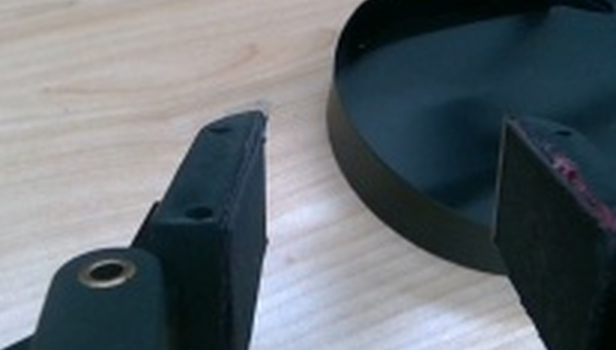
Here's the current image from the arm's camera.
1. Looking at this photo, what's the depth of the surface at (x=177, y=264) (centimeters)? No need to be exact. Leave out the unit.
8
2. Looking at this photo, what's the depth of the surface at (x=444, y=267) (centimeters)? No need to be exact. Leave out the unit.
25
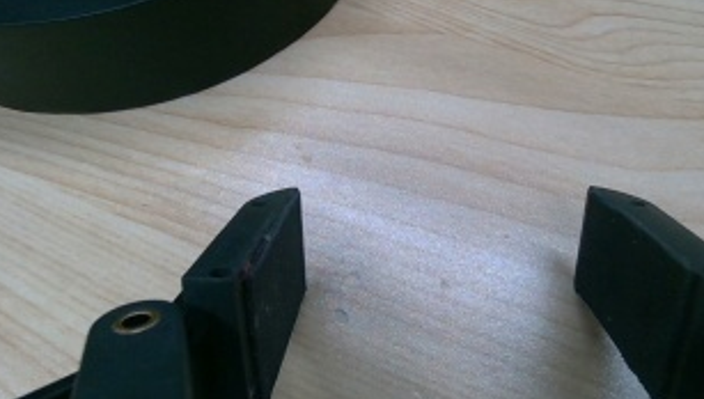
3. Looking at this photo, what's the depth of the surface at (x=540, y=372) (centimeters)? No need to be exact. Leave out the unit.
9
4. Looking at this photo, what's the depth of the surface at (x=81, y=290) (centimeters)? No need to be exact. Leave out the unit.
11
